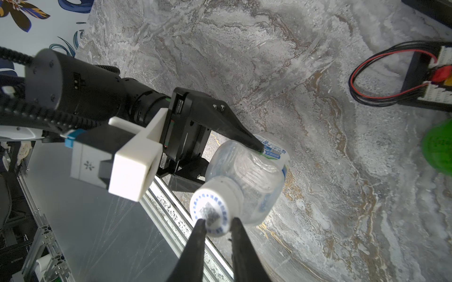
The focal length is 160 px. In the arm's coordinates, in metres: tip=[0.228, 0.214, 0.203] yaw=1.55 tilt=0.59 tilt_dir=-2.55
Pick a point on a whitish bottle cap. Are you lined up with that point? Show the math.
Whitish bottle cap: pixel (215, 205)
Where the gripper would land: (220, 228)
Offset right in the picture: about 0.000 m
Offset up in the picture: about 0.015 m
Picture right, in the arm's axes = (cos(yaw), sin(yaw)) = (cos(1.55), sin(1.55)) = (0.021, 1.000)
Picture up, in the arm's axes = (-sin(yaw), cos(yaw)) = (-1.000, 0.021)
Move = offset right * picture right + offset up * picture up = 0.000 * (0.021, 1.000) + 0.015 * (-1.000, 0.021) = (-0.015, 0.000) m
Goal = tip + move = (0.228, 0.214) + (-0.015, 0.000) = (0.213, 0.214) m
Length of the move = sqrt((-0.015)^2 + 0.000^2) = 0.015 m
Lined up (within 0.02 m)? 0.015 < 0.02, so yes
